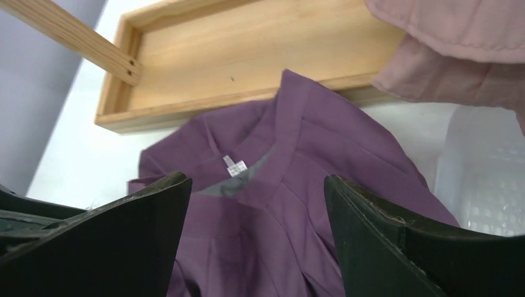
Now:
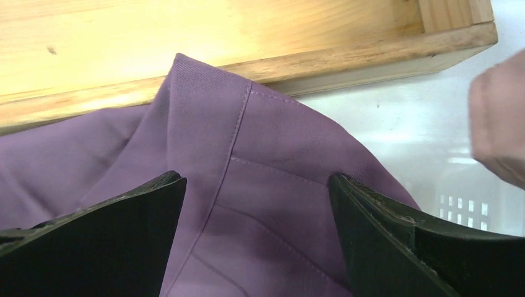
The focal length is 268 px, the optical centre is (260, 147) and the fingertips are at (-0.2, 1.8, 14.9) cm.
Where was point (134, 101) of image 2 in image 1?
[266, 98]
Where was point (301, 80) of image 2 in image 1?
[356, 90]
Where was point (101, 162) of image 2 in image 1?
[245, 130]
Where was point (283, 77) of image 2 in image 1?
[346, 87]
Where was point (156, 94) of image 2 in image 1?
[275, 94]
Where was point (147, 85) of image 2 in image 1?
[273, 90]
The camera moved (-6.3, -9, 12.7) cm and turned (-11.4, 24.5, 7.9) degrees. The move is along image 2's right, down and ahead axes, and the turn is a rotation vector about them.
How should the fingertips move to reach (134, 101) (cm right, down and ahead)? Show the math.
Match in image 1: (266, 98)
Lens distortion: small
Corrected for the turn = (266, 98) rotated by (11.4, -24.5, -7.9) degrees = (129, 40)
Parallax in y = 40 - 101 = -61 px
Pixels from centre = 40 - 147 = -107 px
Depth = (focal length * move down - pixels from centre * move ahead) / parallax = (268 * (-9) - (-107) * 12.7) / (-61) = (-2412 - (-1358.9)) / (-61) = -1053.1 / (-61) = 17.3 cm
Right of the camera = (x - centre x) * depth / focal length = (134 - 260) * 17.3 / 268 = -8.1 cm
Down from the camera = (y - centre y) * depth / focal length = (101 - 147) * 17.3 / 268 = -3.0 cm
From the fingertips = (right, down, depth) - fingertips = (-8.1, -3.0, 17.3) - (-0.2, 1.8, 14.9) = (-7.9, -4.8, 2.4) cm
Between the fingers? no
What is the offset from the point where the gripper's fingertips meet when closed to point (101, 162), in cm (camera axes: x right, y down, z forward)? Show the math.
Match in image 1: (245, 130)
Lens distortion: small
Corrected for the turn = (245, 130) rotated by (11.4, -24.5, -7.9) degrees = (109, 80)
Parallax in y = 80 - 162 = -82 px
Pixels from centre = 80 - 147 = -67 px
Depth = (focal length * move down - pixels from centre * move ahead) / parallax = (268 * (-9) - (-67) * 12.7) / (-82) = (-2412 - (-850.9)) / (-82) = -1561.1 / (-82) = 19.0 cm
Right of the camera = (x - centre x) * depth / focal length = (101 - 260) * 19.0 / 268 = -11.3 cm
Down from the camera = (y - centre y) * depth / focal length = (162 - 147) * 19.0 / 268 = 1.1 cm
From the fingertips = (right, down, depth) - fingertips = (-11.3, 1.1, 19.0) - (-0.2, 1.8, 14.9) = (-11.1, -0.7, 4.1) cm
Between the fingers? no
